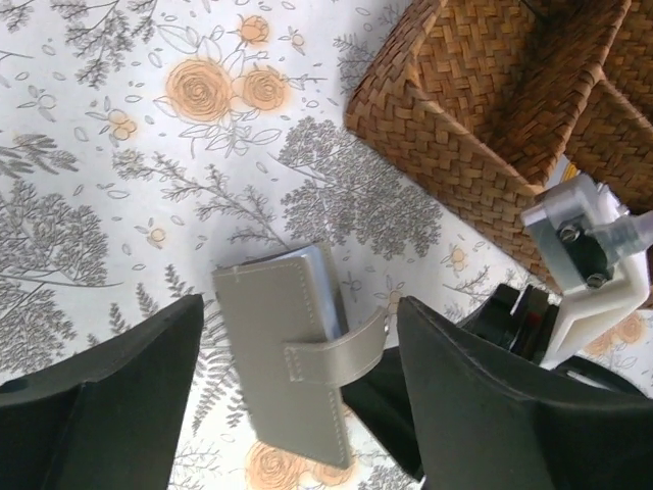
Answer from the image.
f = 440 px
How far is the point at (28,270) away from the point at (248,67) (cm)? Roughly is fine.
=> 18 centimetres
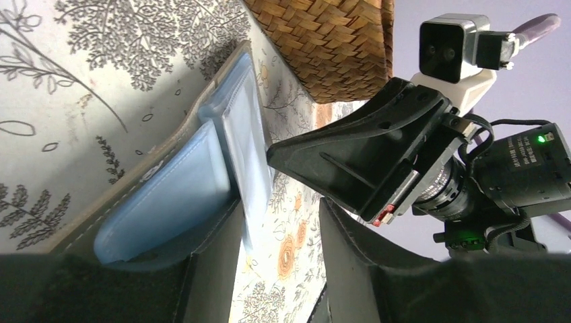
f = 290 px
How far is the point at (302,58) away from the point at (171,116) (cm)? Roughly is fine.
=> 13 centimetres
